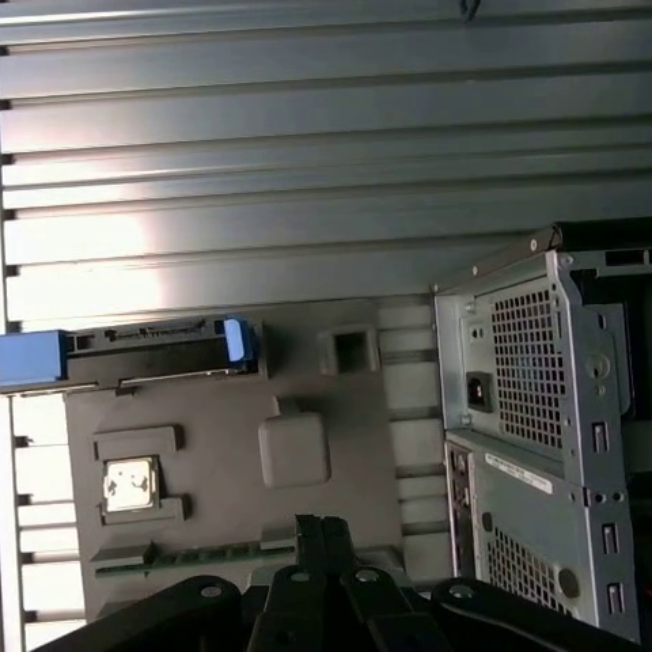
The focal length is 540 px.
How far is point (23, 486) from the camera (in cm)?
36.9
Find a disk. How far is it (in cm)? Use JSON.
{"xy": [109, 356], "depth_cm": 21.9}
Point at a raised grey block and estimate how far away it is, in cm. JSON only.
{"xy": [294, 448], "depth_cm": 22.8}
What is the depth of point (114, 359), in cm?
21.9
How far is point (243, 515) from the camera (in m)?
0.364
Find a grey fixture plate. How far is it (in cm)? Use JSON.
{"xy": [299, 394], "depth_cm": 36.8}
